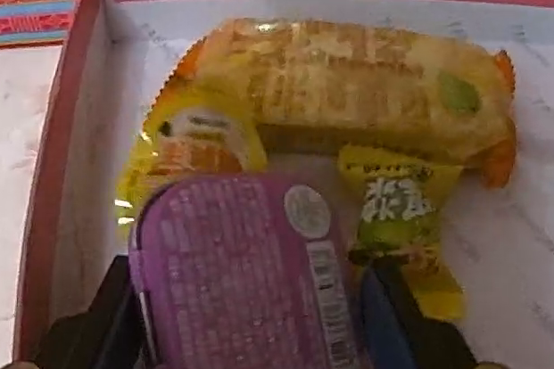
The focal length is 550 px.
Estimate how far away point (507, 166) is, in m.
0.142
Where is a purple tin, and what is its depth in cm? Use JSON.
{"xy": [235, 260], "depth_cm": 10.5}
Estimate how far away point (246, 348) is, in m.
0.096
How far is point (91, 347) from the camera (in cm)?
8.6
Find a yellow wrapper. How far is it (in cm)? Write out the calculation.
Position in the image: (194, 127)
Endpoints: (125, 167), (247, 112)
Apparent size = √((247 − 125)² + (167 − 112)²) = 134 px
Actual size ≈ 3.4 cm
Depth = focal length × actual size / apparent size = 550 × 3.4 / 134 = 14.0 cm
